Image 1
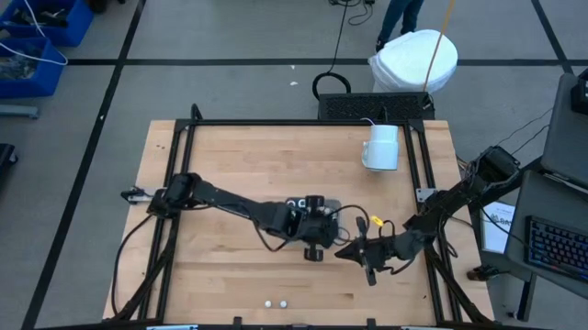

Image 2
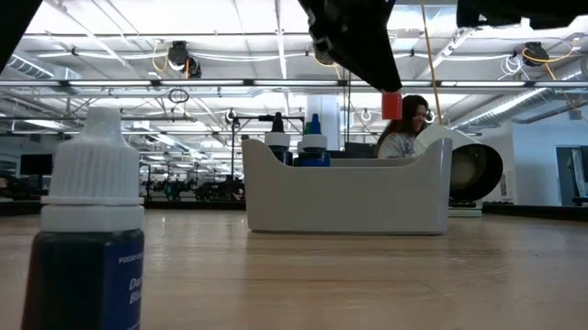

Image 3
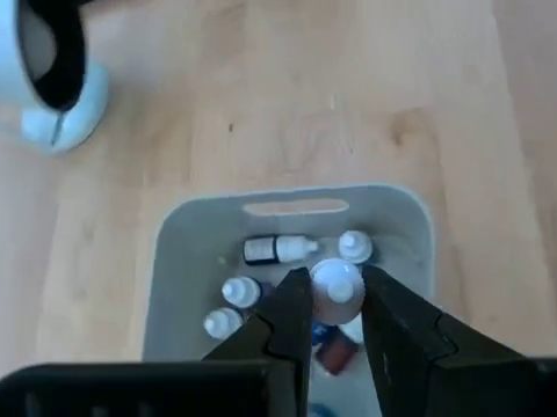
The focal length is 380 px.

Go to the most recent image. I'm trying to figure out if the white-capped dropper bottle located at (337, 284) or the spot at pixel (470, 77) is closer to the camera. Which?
The white-capped dropper bottle located at (337, 284).

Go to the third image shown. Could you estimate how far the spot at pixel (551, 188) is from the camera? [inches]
About 8.0 in.

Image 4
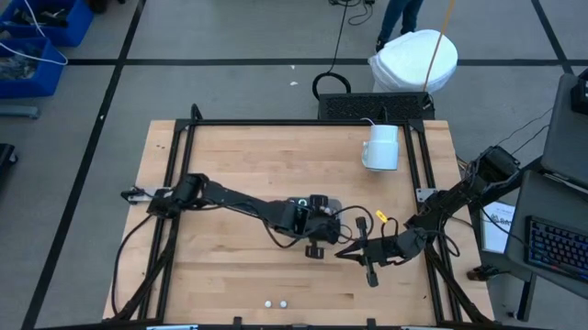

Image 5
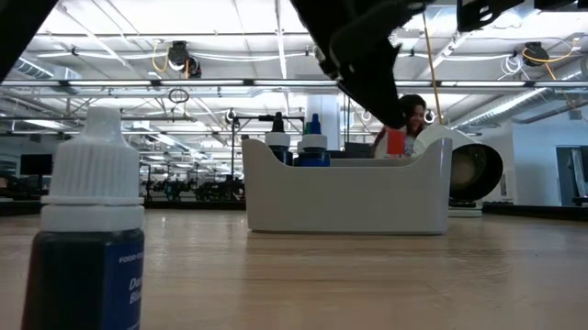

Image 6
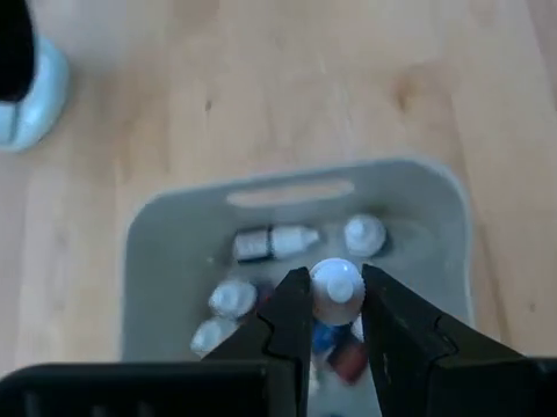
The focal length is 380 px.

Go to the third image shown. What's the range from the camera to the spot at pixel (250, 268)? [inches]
About 9.7 in.

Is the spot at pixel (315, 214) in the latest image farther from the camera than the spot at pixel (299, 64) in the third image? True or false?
False.

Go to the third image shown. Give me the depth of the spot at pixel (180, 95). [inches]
About 12.9 in.

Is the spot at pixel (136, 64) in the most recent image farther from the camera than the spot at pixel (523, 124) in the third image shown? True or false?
True.

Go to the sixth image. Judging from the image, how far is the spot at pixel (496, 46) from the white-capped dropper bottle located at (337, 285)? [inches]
About 7.0 in.

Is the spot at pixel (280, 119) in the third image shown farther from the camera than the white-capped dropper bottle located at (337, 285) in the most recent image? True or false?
True.

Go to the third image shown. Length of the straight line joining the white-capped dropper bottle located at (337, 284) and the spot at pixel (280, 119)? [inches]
About 8.3 in.

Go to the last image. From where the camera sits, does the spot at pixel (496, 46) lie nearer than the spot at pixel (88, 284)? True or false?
True.

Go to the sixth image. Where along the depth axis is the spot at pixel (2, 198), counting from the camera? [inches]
About 12.6 in.

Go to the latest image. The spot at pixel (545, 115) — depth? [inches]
About 7.0 in.

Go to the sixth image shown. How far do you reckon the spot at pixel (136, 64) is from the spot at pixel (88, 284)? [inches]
About 6.6 in.

